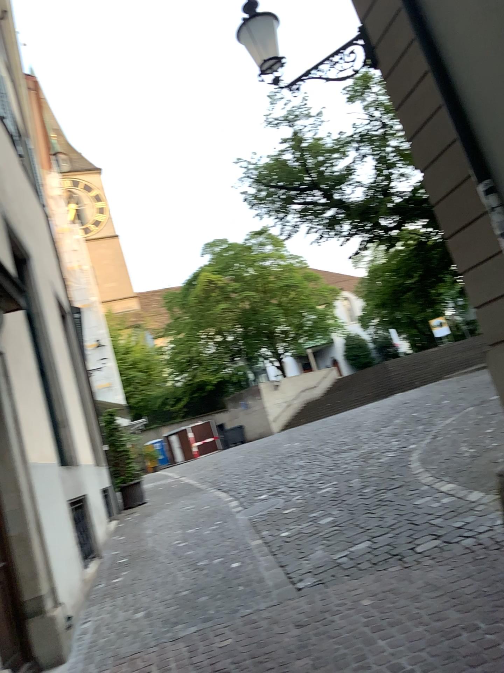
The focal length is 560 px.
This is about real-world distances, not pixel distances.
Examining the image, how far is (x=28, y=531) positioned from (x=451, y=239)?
4163 mm

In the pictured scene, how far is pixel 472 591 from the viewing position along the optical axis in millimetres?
3439

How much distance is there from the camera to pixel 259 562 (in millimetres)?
4980

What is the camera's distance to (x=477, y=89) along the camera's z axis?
385cm

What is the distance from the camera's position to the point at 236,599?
438 centimetres

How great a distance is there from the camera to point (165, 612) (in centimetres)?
445

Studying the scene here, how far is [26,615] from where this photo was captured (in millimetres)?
4203

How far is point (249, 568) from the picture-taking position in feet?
16.2

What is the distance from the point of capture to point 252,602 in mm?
4262

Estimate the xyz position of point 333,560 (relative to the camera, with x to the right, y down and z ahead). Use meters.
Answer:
(0.67, 1.88, 4.67)

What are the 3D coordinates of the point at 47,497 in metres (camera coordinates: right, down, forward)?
(-1.74, 1.37, 4.73)

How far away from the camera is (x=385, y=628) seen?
3.27 metres

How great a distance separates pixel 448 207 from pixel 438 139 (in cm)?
55

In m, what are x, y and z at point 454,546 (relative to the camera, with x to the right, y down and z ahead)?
(1.53, 1.61, 4.25)
